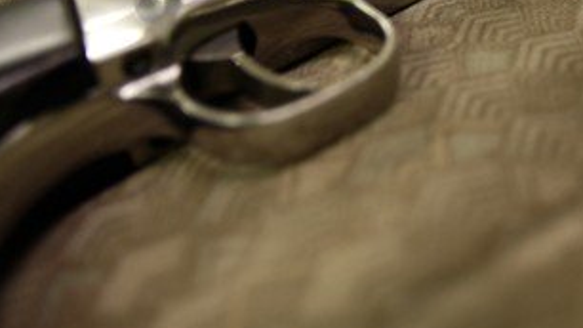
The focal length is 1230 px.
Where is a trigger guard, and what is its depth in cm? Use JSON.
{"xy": [303, 102], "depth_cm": 29.6}
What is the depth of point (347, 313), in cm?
26.9
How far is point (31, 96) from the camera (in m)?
0.282
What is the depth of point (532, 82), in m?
0.317
